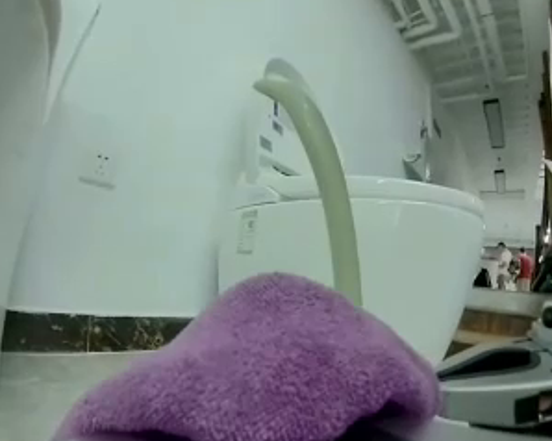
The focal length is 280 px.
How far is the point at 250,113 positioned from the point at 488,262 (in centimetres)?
516.4

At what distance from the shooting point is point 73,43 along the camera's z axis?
0.36 meters

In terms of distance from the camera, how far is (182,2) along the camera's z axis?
787 mm

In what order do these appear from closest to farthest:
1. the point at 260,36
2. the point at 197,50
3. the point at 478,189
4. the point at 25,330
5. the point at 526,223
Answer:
the point at 25,330 → the point at 197,50 → the point at 260,36 → the point at 526,223 → the point at 478,189

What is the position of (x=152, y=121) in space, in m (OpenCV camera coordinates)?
(-0.328, -0.274, 0.712)

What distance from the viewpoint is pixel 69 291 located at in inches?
21.08

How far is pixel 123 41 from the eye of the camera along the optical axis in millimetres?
656

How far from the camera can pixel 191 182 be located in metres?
0.79

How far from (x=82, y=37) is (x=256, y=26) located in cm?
81.4

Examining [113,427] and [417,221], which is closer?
[113,427]

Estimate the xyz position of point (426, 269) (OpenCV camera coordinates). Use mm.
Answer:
(262, 80, 449)

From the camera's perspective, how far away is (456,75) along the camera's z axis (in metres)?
2.65

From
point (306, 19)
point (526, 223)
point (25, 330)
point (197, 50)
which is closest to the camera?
point (25, 330)

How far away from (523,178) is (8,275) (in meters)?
6.20

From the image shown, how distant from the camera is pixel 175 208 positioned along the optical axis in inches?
29.29

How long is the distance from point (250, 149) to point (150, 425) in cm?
76.6

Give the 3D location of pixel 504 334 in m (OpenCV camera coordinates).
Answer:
(0.956, 0.441, 0.919)

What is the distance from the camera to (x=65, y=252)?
1.772ft

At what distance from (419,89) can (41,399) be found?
3.16 m

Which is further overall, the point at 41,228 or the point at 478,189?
the point at 478,189

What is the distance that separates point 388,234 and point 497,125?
395.0 cm

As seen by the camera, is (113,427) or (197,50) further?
(197,50)

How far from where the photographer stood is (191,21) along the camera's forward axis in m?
0.81
